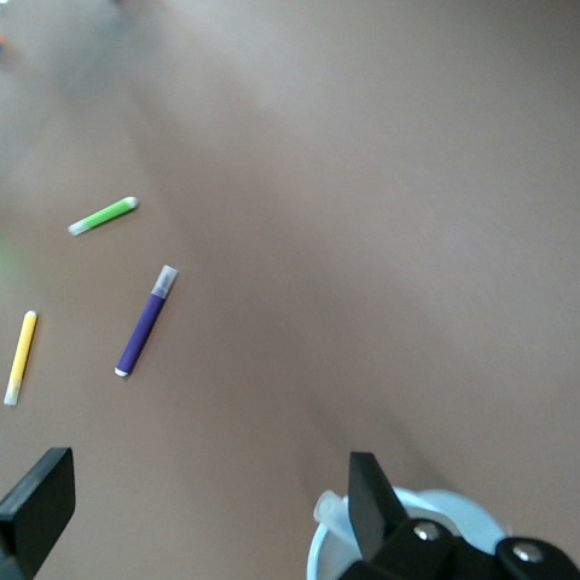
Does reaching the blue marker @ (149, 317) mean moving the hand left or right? left
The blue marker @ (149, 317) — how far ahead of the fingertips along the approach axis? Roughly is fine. around 0.35m
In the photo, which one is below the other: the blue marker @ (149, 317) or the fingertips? the fingertips
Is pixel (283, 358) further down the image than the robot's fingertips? no
